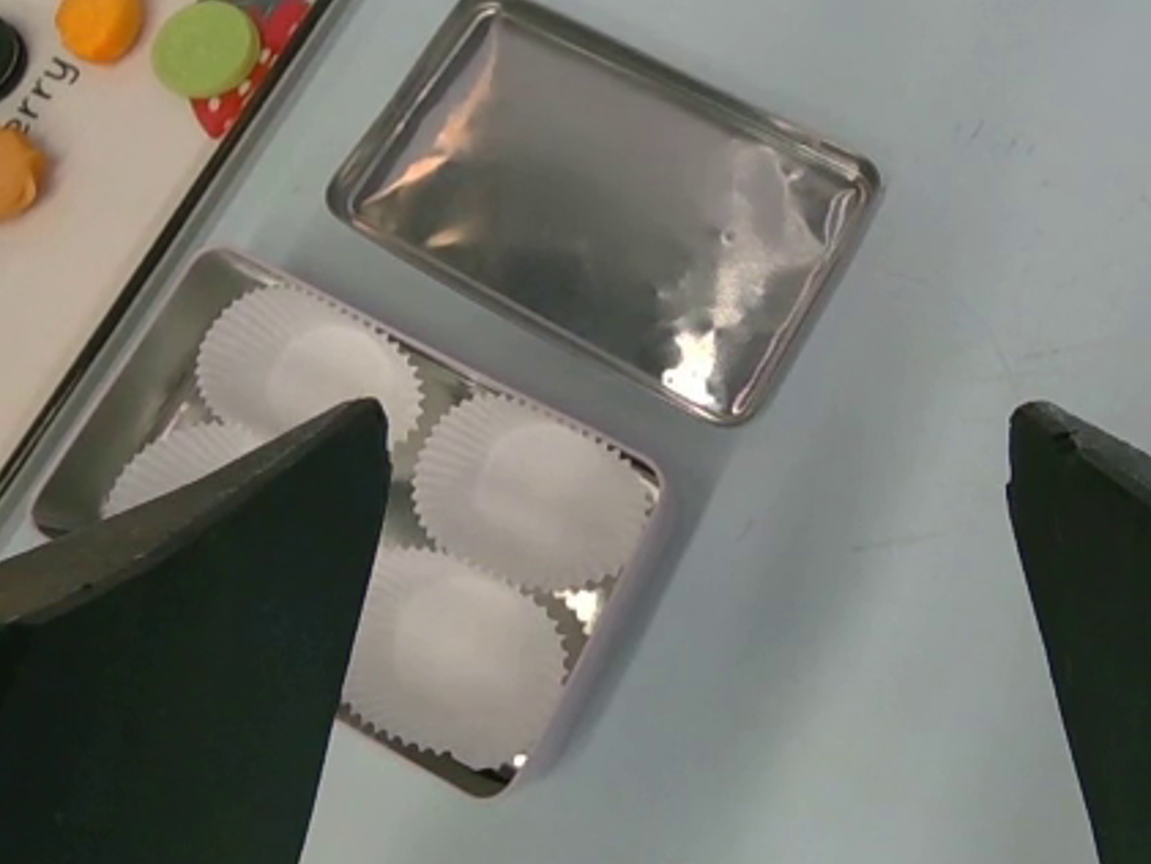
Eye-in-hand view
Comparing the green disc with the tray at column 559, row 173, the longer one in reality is the tray.
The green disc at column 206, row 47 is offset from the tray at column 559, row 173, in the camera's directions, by 15.2 cm to the left, 5.6 cm up and 2.2 cm forward.
